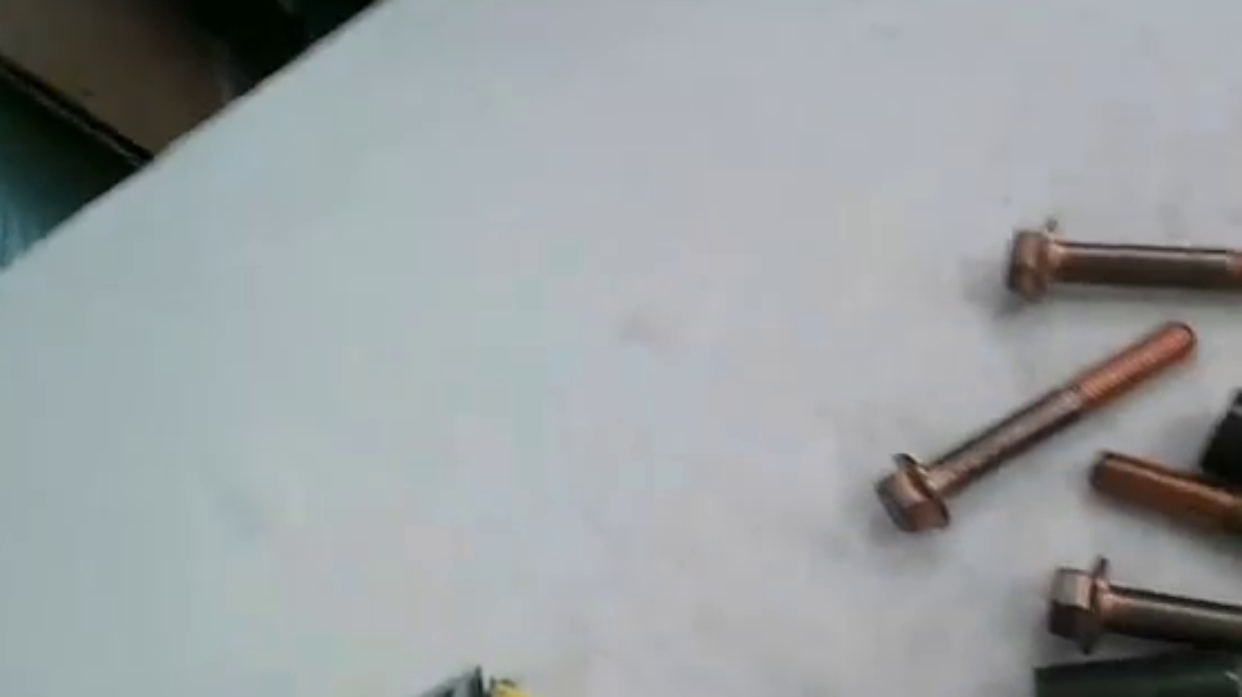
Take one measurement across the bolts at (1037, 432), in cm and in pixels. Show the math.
Actual size ~ 7.0 cm
Edge pixels: (886, 508), (1184, 360)
Apparent size = sqrt((1184 - 886)**2 + (508 - 360)**2) = 333 px
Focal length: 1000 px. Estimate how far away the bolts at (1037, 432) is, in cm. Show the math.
Distance = focal length * actual size / apparent size = 1000 * 7.0 / 333 = 21.0 cm
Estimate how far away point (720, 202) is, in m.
0.29
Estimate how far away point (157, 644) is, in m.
0.33
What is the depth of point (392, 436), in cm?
31.8
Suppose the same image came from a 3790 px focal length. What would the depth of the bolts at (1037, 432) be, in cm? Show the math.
Distance = focal length * actual size / apparent size = 3790 * 7.0 / 333 = 79.7 cm
